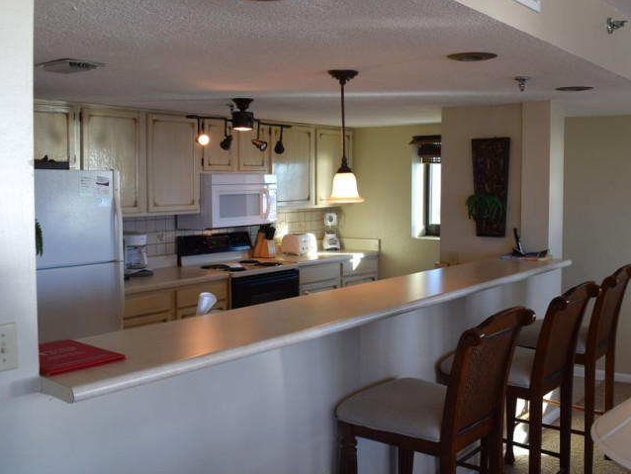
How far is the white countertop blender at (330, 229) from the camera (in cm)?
644.3
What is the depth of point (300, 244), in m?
5.83
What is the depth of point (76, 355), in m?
1.66
